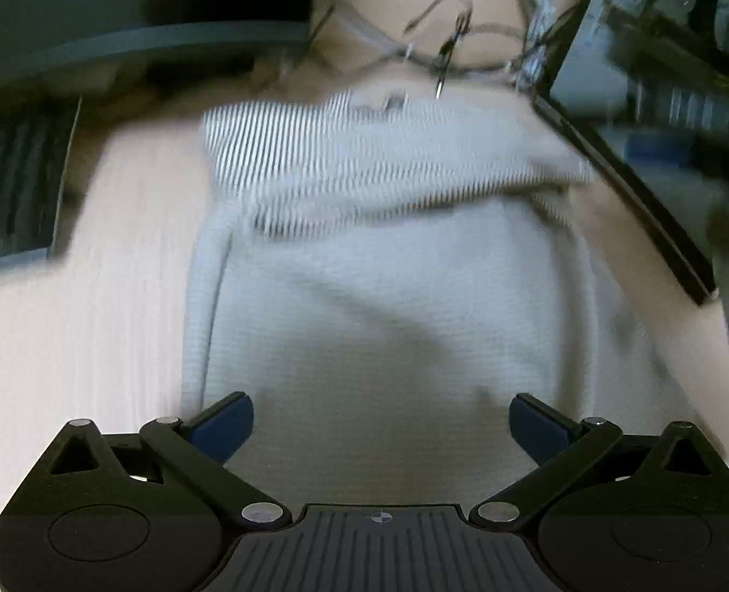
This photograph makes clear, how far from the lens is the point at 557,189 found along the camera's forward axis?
23.1 centimetres

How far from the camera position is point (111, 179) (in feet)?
0.70

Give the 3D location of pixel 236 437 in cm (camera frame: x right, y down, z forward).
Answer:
(-4.0, 4.4, 11.4)

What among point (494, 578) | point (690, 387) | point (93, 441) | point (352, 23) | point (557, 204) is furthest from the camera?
point (352, 23)

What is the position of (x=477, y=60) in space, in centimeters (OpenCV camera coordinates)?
(14.2, -30.3, 43.7)

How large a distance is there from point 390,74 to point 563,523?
363 millimetres

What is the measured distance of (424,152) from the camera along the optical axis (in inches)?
8.55

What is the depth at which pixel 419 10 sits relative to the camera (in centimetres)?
37.2

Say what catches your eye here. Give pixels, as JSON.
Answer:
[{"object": "light wooden desk", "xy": [83, 347]}, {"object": "dark screen", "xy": [672, 133]}, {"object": "thick roll", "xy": [379, 170]}, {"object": "grey-and-white striped garment", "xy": [394, 293]}]

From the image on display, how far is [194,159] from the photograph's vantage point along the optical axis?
23.6cm

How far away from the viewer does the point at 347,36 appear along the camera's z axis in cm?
37.1

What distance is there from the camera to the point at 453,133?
0.791 ft

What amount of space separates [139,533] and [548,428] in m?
0.10

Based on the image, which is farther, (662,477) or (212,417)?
(212,417)

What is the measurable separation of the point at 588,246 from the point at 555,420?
143 mm

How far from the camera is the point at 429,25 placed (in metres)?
0.39

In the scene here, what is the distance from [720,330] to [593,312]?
142 millimetres

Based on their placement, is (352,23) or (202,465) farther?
(352,23)
